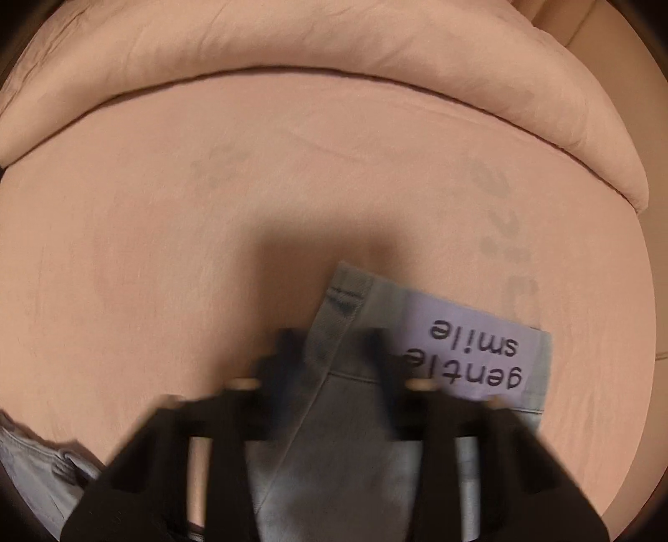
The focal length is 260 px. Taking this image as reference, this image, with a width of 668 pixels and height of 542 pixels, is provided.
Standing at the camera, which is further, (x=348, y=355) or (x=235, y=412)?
(x=348, y=355)

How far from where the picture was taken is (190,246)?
118 mm

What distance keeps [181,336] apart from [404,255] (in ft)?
0.392

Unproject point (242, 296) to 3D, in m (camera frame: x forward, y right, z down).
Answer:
(0.116, -0.043, 0.011)

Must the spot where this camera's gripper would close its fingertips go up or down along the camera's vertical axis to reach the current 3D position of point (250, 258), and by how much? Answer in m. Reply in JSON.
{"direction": "up", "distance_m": 0.043}

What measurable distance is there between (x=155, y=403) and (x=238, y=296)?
0.257 feet

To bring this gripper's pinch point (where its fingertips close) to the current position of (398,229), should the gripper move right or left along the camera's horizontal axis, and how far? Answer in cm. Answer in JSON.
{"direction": "right", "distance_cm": 3.2}

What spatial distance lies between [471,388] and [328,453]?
0.262ft

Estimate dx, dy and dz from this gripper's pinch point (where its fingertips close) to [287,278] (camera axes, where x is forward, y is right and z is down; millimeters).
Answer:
(-9, -23, -34)

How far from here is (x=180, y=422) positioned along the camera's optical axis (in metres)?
0.058

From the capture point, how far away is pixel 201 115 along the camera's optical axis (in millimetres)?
134

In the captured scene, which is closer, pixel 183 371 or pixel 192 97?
pixel 183 371

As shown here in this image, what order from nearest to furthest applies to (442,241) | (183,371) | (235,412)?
(235,412) < (183,371) < (442,241)

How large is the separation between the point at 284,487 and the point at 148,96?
28.9cm

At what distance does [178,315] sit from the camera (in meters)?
0.110

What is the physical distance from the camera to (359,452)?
0.312ft

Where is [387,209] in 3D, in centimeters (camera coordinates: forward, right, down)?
(13.1, 2.8, -3.3)

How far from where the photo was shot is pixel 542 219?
144 mm

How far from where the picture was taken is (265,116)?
0.448 feet

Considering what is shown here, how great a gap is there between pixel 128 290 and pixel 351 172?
0.142 metres

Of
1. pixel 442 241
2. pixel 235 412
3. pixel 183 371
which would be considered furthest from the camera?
pixel 442 241

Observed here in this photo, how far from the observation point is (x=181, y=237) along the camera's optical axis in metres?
0.119

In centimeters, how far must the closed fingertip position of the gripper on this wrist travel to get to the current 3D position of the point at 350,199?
7.5

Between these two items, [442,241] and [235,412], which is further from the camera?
[442,241]

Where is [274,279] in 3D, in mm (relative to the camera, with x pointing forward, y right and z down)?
(119, -28, 3)

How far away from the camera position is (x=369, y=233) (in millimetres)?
127

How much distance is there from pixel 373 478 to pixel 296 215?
0.134 m
